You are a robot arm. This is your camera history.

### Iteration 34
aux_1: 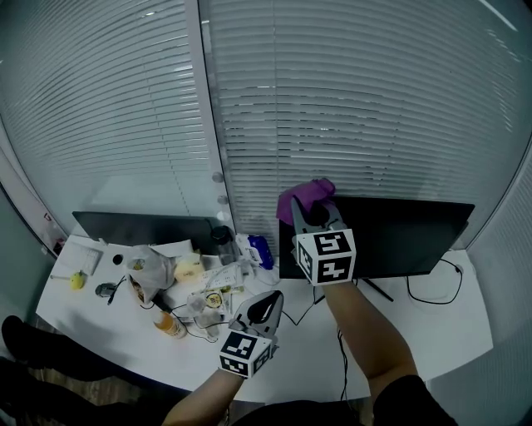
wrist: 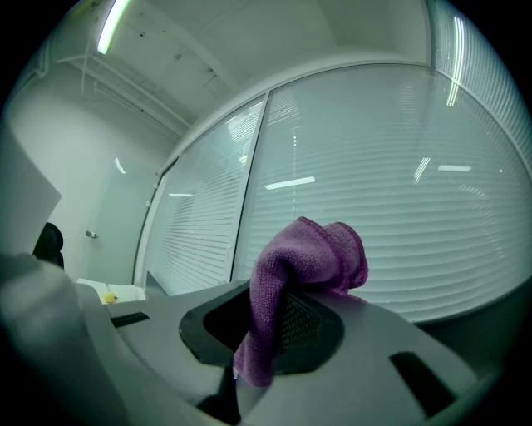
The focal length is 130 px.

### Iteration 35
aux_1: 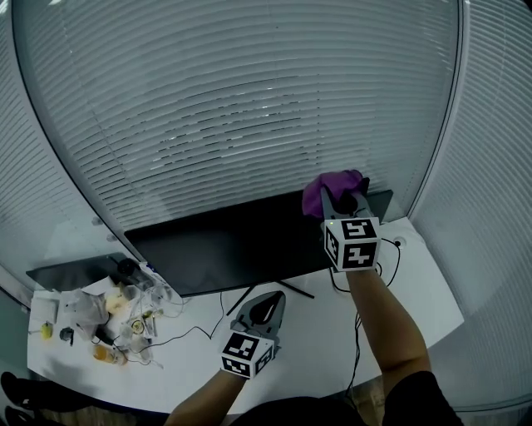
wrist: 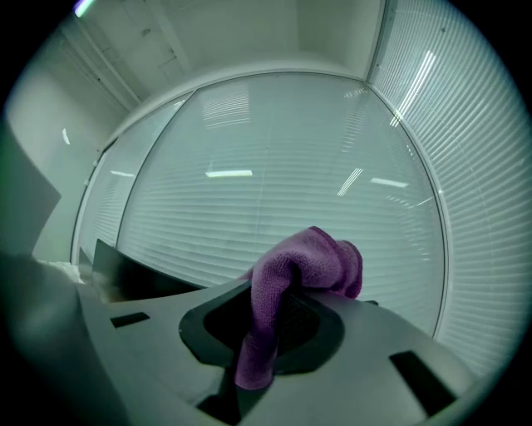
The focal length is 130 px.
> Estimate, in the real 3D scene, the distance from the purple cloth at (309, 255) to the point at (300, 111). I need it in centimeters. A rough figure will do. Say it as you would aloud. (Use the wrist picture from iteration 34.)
Sixty-three centimetres
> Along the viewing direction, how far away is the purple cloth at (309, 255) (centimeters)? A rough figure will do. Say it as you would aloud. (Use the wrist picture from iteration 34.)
Eight centimetres
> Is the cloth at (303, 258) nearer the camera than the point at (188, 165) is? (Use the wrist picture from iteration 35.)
Yes
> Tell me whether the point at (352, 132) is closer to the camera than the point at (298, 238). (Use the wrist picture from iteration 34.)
No
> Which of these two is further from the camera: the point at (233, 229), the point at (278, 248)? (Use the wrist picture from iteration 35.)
The point at (233, 229)
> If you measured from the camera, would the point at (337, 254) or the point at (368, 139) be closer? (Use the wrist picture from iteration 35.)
The point at (337, 254)
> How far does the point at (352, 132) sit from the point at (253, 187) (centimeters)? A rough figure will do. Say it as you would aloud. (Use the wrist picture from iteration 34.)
Thirty-seven centimetres
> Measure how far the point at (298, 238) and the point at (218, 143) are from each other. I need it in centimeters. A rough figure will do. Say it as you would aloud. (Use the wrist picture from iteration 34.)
Ninety centimetres
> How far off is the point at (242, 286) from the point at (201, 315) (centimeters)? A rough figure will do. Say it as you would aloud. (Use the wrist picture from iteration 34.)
Four centimetres
